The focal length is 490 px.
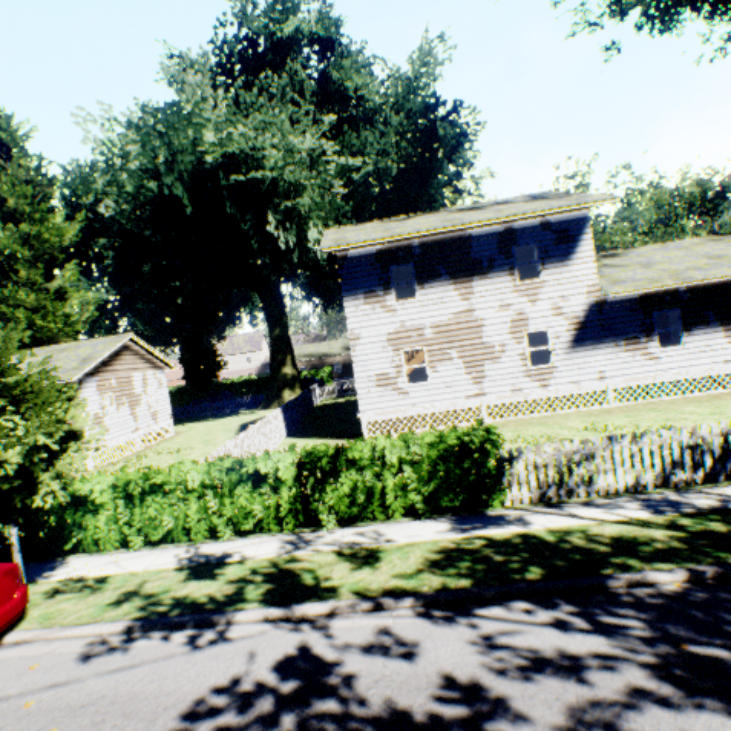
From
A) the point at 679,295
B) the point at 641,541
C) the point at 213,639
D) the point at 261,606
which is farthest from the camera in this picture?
the point at 679,295

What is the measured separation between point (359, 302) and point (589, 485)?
40.5 feet

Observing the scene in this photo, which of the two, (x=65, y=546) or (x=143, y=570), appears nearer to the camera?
(x=143, y=570)

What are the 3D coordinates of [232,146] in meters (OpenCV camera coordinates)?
(-8.02, -13.01, 28.64)

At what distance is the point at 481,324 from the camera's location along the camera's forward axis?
2087 cm

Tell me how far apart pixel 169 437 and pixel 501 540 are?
88.4 feet

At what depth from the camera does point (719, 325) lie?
2088cm

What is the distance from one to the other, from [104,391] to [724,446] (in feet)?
81.5

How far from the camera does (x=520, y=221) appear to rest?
20732mm

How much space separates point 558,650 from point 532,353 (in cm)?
2476

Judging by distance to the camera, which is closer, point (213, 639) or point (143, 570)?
point (213, 639)

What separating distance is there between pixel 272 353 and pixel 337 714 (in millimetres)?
36274

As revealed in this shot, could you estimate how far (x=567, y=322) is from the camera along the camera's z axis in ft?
68.5

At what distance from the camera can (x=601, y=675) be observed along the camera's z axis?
5516 millimetres

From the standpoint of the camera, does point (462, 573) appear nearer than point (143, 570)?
Yes

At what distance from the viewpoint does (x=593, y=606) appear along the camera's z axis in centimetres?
687

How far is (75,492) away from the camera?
10.7 meters

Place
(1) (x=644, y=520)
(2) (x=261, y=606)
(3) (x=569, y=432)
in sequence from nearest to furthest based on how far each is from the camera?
(2) (x=261, y=606)
(1) (x=644, y=520)
(3) (x=569, y=432)

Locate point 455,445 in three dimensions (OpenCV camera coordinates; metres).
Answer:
(1.85, 1.68, 10.55)

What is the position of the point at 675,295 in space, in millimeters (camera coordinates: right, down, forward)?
(12122, -2783, 20848)

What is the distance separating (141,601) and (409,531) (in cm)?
514

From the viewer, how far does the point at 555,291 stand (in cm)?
2084

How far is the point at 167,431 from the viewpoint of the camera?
3140 cm
